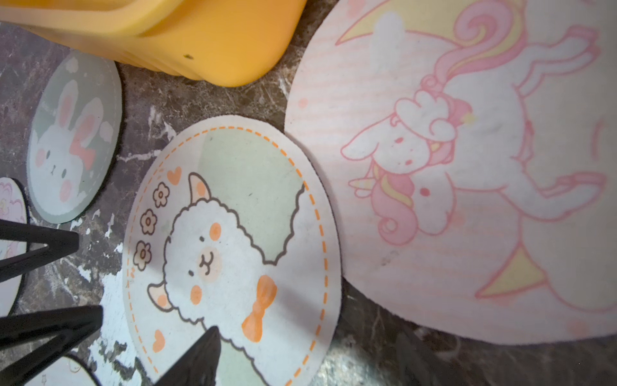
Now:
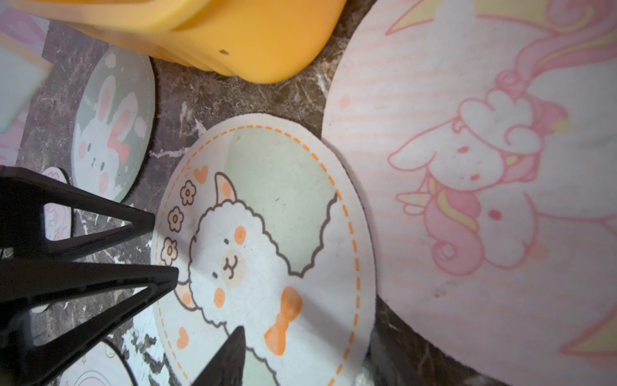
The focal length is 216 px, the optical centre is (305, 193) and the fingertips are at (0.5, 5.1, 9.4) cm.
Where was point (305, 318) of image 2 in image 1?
[279, 303]
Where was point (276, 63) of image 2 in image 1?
[241, 68]
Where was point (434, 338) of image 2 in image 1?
[382, 301]
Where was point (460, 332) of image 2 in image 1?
[402, 292]
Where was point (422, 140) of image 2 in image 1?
[367, 134]
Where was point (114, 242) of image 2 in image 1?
[78, 251]
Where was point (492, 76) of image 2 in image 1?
[418, 79]
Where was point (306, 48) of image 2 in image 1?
[268, 54]
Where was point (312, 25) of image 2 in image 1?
[273, 34]
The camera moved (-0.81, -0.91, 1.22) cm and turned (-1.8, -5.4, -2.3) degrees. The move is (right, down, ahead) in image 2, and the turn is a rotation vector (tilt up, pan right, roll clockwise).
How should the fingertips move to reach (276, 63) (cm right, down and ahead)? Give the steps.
In image 1: (241, 68)
Lens distortion: small
With the camera's turn undone = (241, 68) rotated by (1.8, 5.4, 2.3) degrees = (267, 60)
Disparity in x = 267 - 276 = -9 px, too small to triangulate
Estimated depth: about 10.7 cm
Right of the camera: about -1.4 cm
Down from the camera: about -6.0 cm
Offset = (right, down, depth) - fingertips = (-1.4, -6.0, 10.7) - (0.5, 5.1, 9.4) = (-1.9, -11.1, 1.3) cm
Between the fingers? no
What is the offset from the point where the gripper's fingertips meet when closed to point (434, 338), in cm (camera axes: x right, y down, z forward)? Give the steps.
In image 1: (382, 301)
Lens distortion: small
With the camera's turn undone = (382, 301) rotated by (1.8, 5.4, 2.3) degrees = (400, 300)
Disparity in y = 300 - 338 = -38 px
Pixels from centre = 300 - 193 = 107 px
Depth = (focal length * move down - pixels from centre * move ahead) / disparity = (216 * (-0.91) - 107 * 1.22) / (-38) = (-196.56 - 130.54) / (-38) = -327.1 / (-38) = 8.6 cm
Right of the camera: about 5.1 cm
Down from the camera: about 5.4 cm
Offset = (right, down, depth) - fingertips = (5.1, 5.4, 8.6) - (0.5, 5.1, 9.4) = (4.6, 0.3, -0.8) cm
Between the fingers? maybe
